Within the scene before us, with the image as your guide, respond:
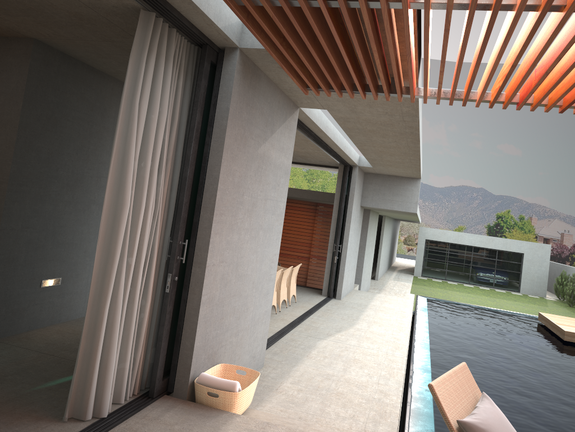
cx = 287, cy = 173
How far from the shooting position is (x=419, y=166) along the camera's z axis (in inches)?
417

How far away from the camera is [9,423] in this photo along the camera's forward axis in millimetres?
3244

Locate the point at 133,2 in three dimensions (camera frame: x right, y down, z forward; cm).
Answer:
(-111, -124, 358)

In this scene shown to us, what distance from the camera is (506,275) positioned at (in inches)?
1058

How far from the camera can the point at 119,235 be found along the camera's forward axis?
11.6 ft

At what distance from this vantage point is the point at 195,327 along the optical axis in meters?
4.10

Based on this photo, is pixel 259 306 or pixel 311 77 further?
pixel 259 306

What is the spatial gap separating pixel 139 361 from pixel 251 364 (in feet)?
6.47

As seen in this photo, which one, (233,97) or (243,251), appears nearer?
(233,97)

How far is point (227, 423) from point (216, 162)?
80.1 inches

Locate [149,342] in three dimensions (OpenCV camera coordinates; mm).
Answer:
(-1143, 1385, 4097)

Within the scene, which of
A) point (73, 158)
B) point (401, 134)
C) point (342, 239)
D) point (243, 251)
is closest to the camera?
point (243, 251)

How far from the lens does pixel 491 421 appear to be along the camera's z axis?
2.72 meters

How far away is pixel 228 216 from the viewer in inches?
177

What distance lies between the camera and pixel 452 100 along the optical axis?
430 centimetres

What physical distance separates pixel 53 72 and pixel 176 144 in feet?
6.31

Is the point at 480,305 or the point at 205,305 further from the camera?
the point at 480,305

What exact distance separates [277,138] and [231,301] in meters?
1.87

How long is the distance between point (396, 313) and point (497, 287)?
60.2ft

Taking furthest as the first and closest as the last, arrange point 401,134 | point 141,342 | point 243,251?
1. point 401,134
2. point 243,251
3. point 141,342

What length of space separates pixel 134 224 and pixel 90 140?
8.24 feet

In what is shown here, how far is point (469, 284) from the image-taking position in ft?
89.1

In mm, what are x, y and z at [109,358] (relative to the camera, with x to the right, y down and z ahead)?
(-1267, 1308, 3538)
